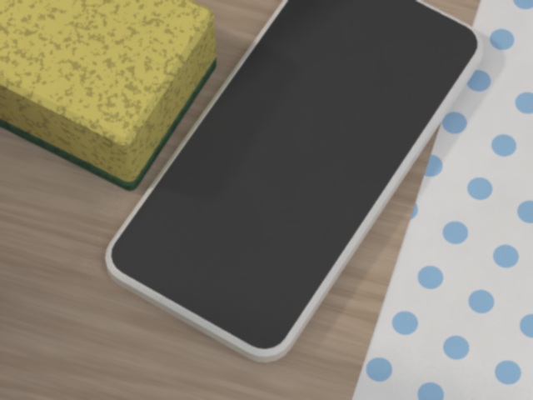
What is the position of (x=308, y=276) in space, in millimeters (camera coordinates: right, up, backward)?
(14, -26, -823)

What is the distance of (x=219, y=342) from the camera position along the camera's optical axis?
0.821m

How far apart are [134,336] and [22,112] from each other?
0.087 metres

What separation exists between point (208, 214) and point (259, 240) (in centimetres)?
2.0

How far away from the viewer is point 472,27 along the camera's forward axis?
868mm

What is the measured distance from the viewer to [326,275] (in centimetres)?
82.3

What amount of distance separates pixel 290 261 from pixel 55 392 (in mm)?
91

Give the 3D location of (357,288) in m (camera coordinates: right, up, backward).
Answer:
(0.031, -0.030, -0.830)

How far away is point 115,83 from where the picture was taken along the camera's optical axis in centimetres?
82.5

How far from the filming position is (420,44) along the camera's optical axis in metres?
0.864

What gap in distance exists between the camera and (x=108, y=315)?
0.826m

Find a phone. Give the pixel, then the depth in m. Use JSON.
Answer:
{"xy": [292, 167], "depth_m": 0.842}

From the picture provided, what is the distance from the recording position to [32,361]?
0.819m

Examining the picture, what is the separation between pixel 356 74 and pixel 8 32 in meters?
0.123

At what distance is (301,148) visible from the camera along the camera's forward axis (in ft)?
2.773
